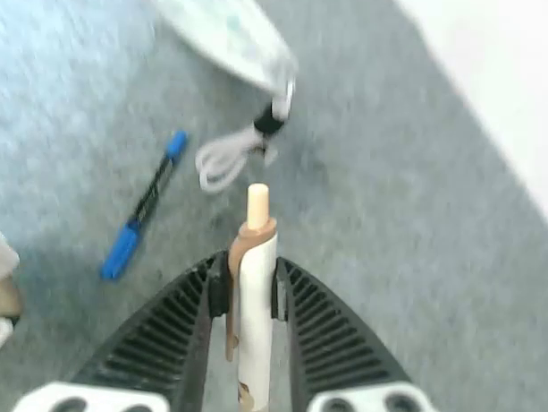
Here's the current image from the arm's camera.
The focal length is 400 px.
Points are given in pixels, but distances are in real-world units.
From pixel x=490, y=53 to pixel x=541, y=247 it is 227 millimeters.
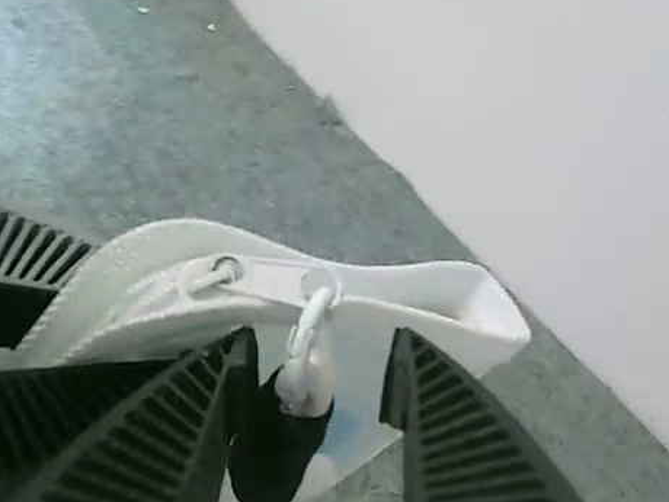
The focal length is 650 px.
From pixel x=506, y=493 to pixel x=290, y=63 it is 601 millimeters.
